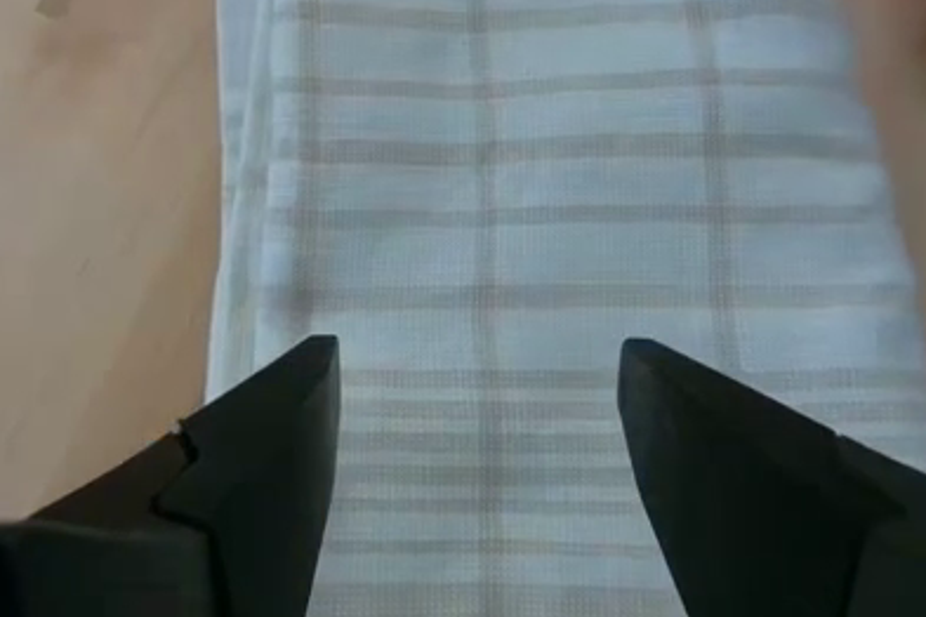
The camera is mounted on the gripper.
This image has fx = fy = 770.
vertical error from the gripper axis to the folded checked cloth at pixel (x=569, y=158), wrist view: Up 4mm
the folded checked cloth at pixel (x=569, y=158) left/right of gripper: Right
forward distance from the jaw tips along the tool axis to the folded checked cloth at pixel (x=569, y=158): 106mm
